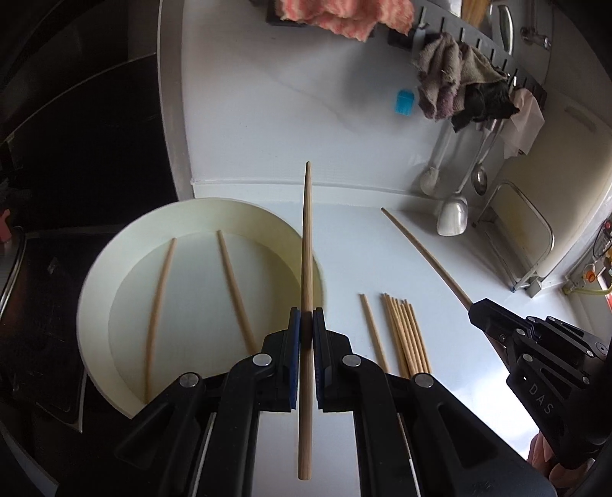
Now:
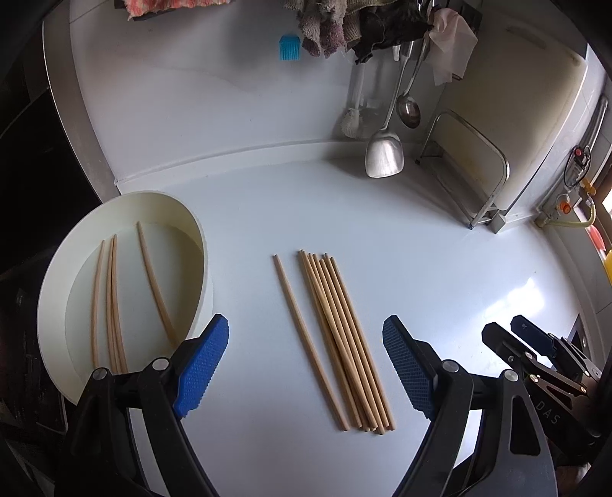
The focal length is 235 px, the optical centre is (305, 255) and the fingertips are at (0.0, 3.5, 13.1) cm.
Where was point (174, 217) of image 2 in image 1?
[269, 235]
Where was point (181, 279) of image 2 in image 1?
[270, 298]
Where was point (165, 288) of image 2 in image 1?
[248, 302]
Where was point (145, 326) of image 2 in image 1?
[221, 337]
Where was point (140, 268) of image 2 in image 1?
[219, 277]
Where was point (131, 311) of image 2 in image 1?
[203, 316]
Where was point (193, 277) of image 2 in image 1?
[284, 299]
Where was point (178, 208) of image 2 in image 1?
[279, 226]
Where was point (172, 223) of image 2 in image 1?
[262, 240]
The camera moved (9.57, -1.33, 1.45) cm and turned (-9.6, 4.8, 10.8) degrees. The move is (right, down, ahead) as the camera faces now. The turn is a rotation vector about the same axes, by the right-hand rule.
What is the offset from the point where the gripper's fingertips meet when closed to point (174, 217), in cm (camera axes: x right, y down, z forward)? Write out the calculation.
Same point in image 1: (269, 235)
Lens distortion: too large to triangulate
Depth by eye ≈ 28.0 cm
Right of the camera ≈ -17.8 cm
Down from the camera ≈ -5.2 cm
Offset = (right, down, depth) − fingertips = (-17.8, -5.2, 28.0) − (0.0, 3.5, 13.1) = (-17.8, -8.7, 14.9) cm
Between the fingers? no
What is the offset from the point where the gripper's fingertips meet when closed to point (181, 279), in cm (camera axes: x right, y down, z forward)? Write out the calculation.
Same point in image 1: (270, 298)
Lens distortion: too large to triangulate
Depth by eye ≈ 25.6 cm
Right of the camera ≈ -15.2 cm
Down from the camera ≈ 2.9 cm
Offset = (right, down, depth) − fingertips = (-15.2, 2.9, 25.6) − (0.0, 3.5, 13.1) = (-15.2, -0.6, 12.5) cm
Between the fingers? no
